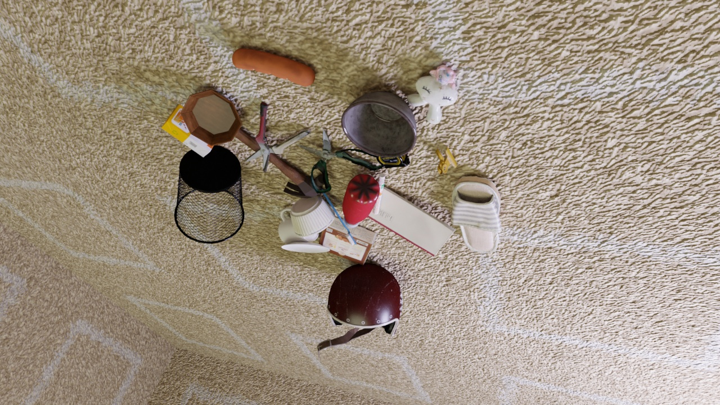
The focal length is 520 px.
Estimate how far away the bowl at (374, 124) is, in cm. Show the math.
Edge pixels: (341, 123), (416, 123)
Physical span across the line of sight ≈ 14.1 cm
Apparent span = 416 − 341 = 75 px
Distance from the camera = focal length × physical span / apparent span = 520 × 14.1 / 75 = 97.8 cm
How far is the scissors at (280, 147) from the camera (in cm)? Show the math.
Edge pixels: (246, 161), (309, 131)
Physical span across the line of sight ≈ 15.7 cm
Apparent span = √((309 − 246)² + (161 − 131)²) = 70 px
Distance from the camera = focal length × physical span / apparent span = 520 × 15.7 / 70 = 116.6 cm
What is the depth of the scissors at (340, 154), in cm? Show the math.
Edge pixels: (317, 192), (381, 165)
Physical span across the line of sight ≈ 15.6 cm
Apparent span = √((381 − 317)² + (192 − 165)²) = 69 px
Distance from the camera = focal length × physical span / apparent span = 520 × 15.6 / 69 = 117.6 cm
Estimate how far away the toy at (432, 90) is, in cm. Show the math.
Edge pixels: (448, 63), (414, 107)
Physical span across the line of sight ≈ 9.6 cm
Apparent span = √((448 − 414)² + (107 − 63)²) = 56 px
Distance from the camera = focal length × physical span / apparent span = 520 × 9.6 / 56 = 89.1 cm
